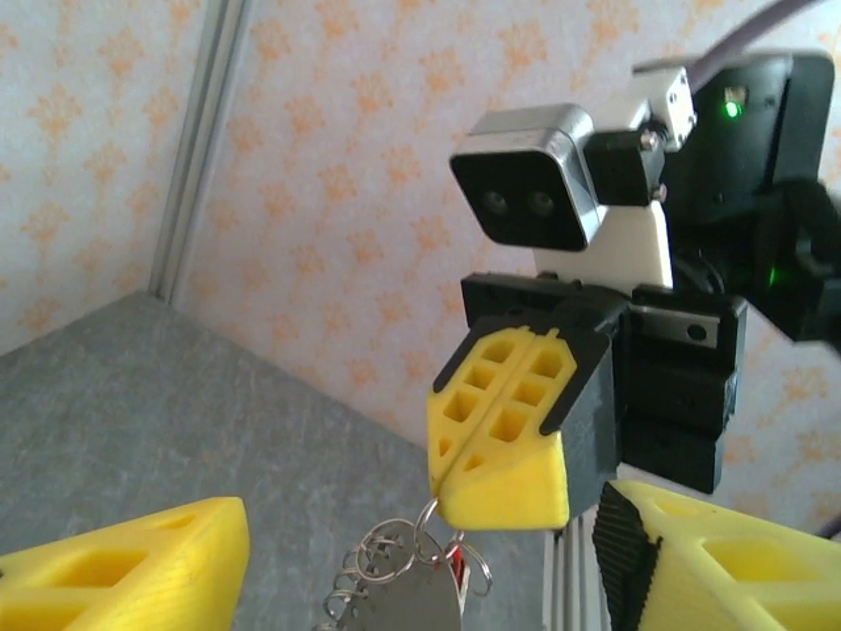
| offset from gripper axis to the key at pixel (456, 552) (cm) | right by 1.1 and down by 6.3 |
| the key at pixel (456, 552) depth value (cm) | 16.0 |
